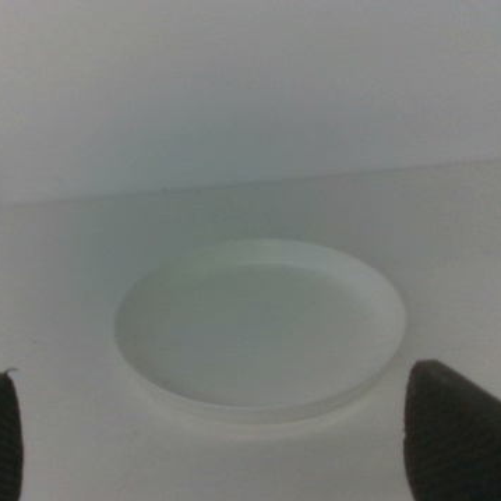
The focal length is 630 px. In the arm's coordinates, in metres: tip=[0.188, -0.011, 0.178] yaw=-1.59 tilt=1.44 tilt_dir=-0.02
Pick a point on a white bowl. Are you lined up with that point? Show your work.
White bowl: pixel (261, 328)
Where the gripper would land if it went straight down: below the picture
Gap right in the picture: about 0.031 m
Gap up in the picture: about 0.245 m
Picture right, in the arm's axes = (cos(yaw), sin(yaw)) = (cos(-1.59), sin(-1.59)) = (-0.019, -1.000)
Picture up, in the arm's axes = (-sin(yaw), cos(yaw)) = (1.000, -0.019)
Move = gap right * picture right + gap up * picture up = 0.031 * (-0.019, -1.000) + 0.245 * (1.000, -0.019) = (0.244, -0.036) m
New position = tip + move = (0.188, -0.011) + (0.244, -0.036) = (0.432, -0.047) m
Distance to move = sqrt(0.244^2 + (-0.036)^2) = 0.247 m
Lined up (within 0.02 m)? 0.247 >= 0.02, so no
